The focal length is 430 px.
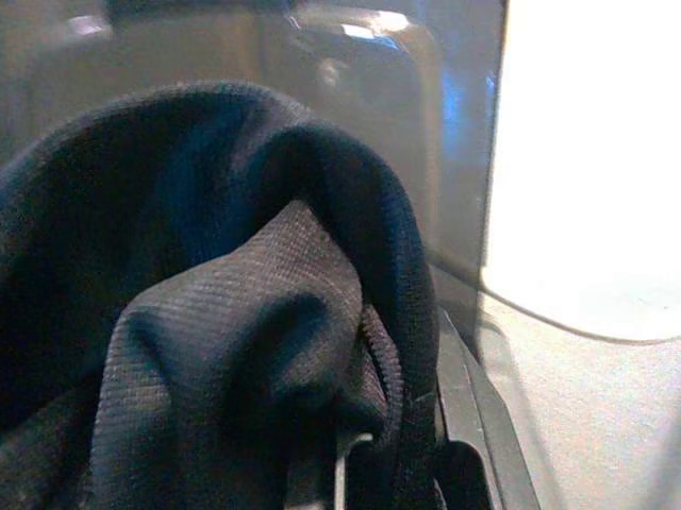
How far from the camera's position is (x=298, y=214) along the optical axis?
68 mm

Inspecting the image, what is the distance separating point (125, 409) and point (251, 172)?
3.9cm

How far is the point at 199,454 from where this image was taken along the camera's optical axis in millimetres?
61

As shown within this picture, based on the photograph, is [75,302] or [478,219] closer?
[75,302]

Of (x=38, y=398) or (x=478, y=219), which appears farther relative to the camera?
(x=478, y=219)

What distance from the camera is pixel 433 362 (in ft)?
0.230

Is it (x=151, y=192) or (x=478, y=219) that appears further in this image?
(x=478, y=219)

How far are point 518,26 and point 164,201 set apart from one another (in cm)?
27.2

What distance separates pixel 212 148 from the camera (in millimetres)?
70

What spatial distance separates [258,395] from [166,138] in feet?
0.141

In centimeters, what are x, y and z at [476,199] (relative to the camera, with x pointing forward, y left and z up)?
(29.8, -9.3, 3.5)

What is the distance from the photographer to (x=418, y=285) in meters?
0.068

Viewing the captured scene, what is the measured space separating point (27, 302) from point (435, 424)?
0.221ft

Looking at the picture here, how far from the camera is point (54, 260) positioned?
6.7 cm

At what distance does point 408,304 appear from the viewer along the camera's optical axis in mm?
68

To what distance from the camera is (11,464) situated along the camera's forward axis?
66 mm

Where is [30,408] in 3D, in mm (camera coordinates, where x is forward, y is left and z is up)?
(71, 52, -26)

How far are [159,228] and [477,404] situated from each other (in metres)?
0.061

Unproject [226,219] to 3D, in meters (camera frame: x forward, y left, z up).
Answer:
(0.071, 0.019, 0.005)

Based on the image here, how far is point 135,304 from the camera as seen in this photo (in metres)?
0.060

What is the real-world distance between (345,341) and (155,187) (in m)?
0.041
